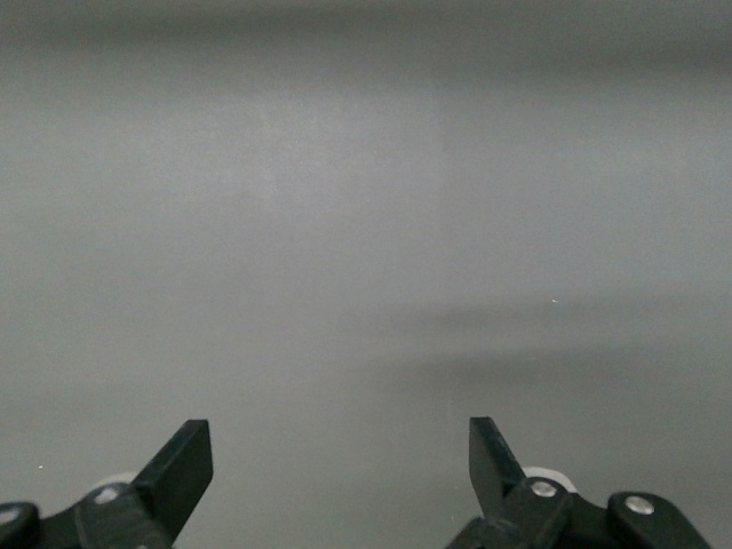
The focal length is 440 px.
| the spot at pixel (225, 372) distance from viewpoint | 22.8 inches |
| distance camera to the spot at pixel (681, 329) | 22.0 inches |
| the spot at pixel (452, 319) camera range | 22.1 inches |
| estimated depth of the spot at pixel (635, 280) | 21.7 inches |
| depth to the spot at pixel (69, 55) | 20.6 inches |
